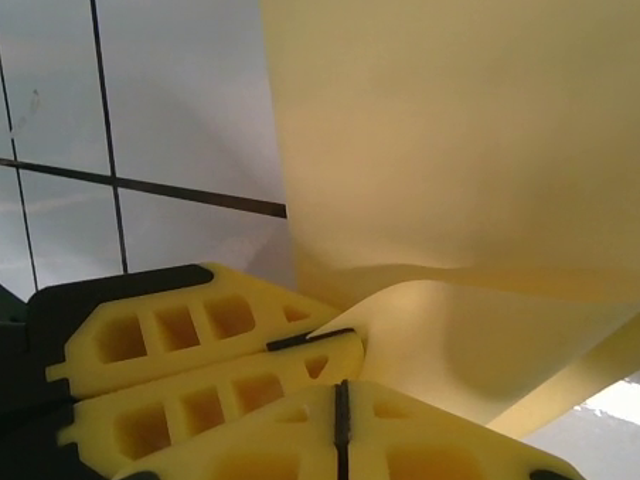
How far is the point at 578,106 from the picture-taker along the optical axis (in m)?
0.09

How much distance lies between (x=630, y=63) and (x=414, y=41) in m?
0.04

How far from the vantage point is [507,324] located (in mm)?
111

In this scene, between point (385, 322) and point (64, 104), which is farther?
point (64, 104)

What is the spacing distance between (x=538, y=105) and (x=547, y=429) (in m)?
0.06

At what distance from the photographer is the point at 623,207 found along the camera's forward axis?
92mm

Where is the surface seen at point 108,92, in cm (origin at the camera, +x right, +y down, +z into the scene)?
(-7.6, -5.3, 20.0)

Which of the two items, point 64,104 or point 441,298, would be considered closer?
point 441,298

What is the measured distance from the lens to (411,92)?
0.377ft

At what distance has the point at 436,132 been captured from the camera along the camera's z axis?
11.3cm

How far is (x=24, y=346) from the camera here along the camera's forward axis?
4.51 inches

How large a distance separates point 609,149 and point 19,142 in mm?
266

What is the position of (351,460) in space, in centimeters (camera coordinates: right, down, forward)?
(0.4, 2.6, 6.7)

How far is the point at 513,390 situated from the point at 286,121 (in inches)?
3.22

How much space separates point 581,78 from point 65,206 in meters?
0.22

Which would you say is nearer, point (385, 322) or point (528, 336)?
point (528, 336)

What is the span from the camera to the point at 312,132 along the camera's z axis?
137 millimetres

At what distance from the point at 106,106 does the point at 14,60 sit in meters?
0.08

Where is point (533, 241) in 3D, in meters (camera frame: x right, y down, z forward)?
(0.040, 0.000, 0.105)

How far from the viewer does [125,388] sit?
0.11 meters

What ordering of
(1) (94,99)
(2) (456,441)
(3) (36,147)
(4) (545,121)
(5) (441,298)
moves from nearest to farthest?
(2) (456,441) < (4) (545,121) < (5) (441,298) < (1) (94,99) < (3) (36,147)

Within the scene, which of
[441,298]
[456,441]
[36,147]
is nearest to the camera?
[456,441]

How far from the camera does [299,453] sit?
2.74 inches
